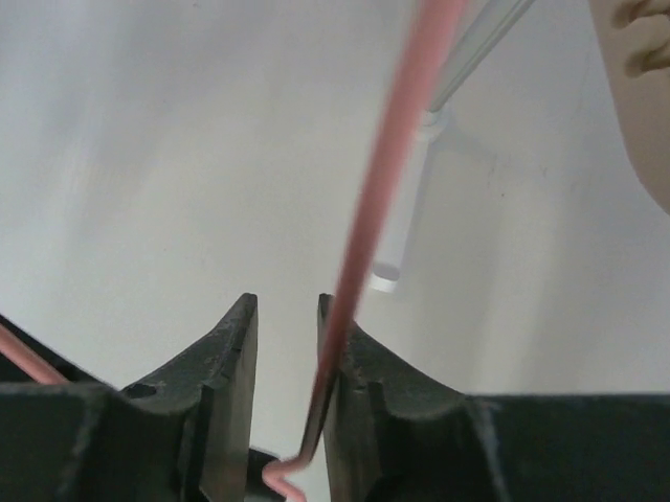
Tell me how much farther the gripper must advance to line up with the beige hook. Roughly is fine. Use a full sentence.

Projected onto the approach axis, the distance from the fingertips to the beige hook comes to 3 cm.

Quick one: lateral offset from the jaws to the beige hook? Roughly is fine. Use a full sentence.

Laterally, the beige hook lies away from the gripper tips by 10 cm right.

